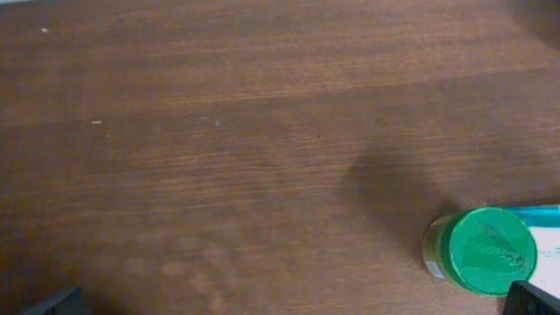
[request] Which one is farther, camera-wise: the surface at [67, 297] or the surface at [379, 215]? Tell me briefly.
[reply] Probably the surface at [379, 215].
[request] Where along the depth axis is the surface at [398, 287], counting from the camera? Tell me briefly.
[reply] Looks like 0.384 metres.
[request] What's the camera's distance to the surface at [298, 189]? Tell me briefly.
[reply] 0.414 metres.
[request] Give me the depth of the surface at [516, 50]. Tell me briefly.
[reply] Looks like 0.425 metres.
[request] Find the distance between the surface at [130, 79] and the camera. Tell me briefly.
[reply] That's 0.456 metres.
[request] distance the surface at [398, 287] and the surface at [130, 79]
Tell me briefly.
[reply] Estimated: 0.347 metres.
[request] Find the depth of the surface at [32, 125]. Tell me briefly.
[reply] 0.454 metres from the camera.
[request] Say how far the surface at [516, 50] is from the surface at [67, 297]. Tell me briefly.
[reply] It's about 0.468 metres.
